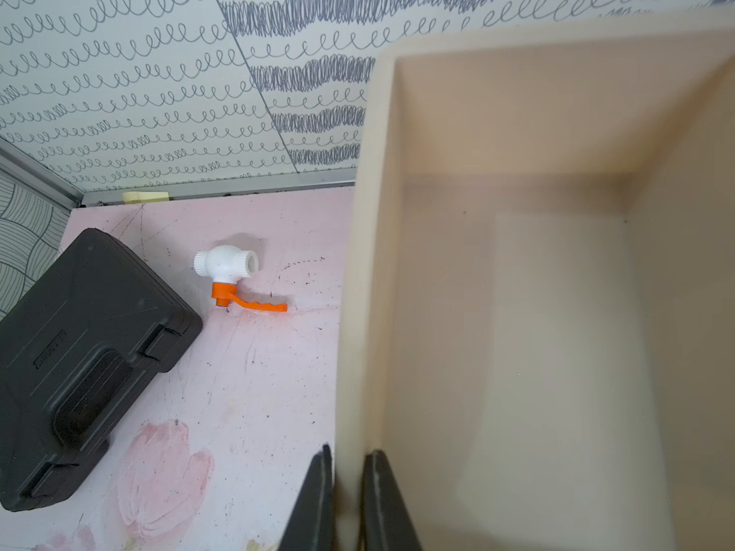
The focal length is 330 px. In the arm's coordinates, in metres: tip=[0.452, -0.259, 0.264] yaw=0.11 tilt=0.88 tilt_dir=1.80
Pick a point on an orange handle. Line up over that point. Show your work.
Orange handle: pixel (225, 290)
Going straight down, the gripper lands at: (348, 472)
Gap right in the picture: about -0.177 m
Gap up in the picture: about 0.155 m
Picture right, in the arm's axes = (cos(yaw), sin(yaw)) = (cos(0.11), sin(0.11)) = (0.994, 0.110)
Picture up, in the arm's axes = (-sin(yaw), cos(yaw)) = (-0.110, 0.994)
Move = gap right * picture right + gap up * picture up = -0.177 * (0.994, 0.110) + 0.155 * (-0.110, 0.994) = (-0.193, 0.135) m
Target = tip + move = (0.452, -0.259) + (-0.193, 0.135) = (0.259, -0.124) m
Length of the move = sqrt((-0.193)^2 + 0.135^2) = 0.236 m
Lined up to begin with (within 0.02 m)? 0.236 >= 0.02, so no
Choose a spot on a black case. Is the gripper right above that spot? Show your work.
Black case: pixel (101, 327)
Going straight down, the gripper lands at: (348, 472)
Gap right in the picture: about -0.294 m
Gap up in the picture: about 0.110 m
Picture right, in the arm's axes = (cos(yaw), sin(yaw)) = (cos(0.11), sin(0.11)) = (0.994, 0.110)
Picture up, in the arm's axes = (-sin(yaw), cos(yaw)) = (-0.110, 0.994)
Move = gap right * picture right + gap up * picture up = -0.294 * (0.994, 0.110) + 0.110 * (-0.110, 0.994) = (-0.304, 0.077) m
Target = tip + move = (0.452, -0.259) + (-0.304, 0.077) = (0.148, -0.182) m
Length of the move = sqrt((-0.304)^2 + 0.077^2) = 0.314 m
Lined up (within 0.02 m)? 0.314 >= 0.02, so no
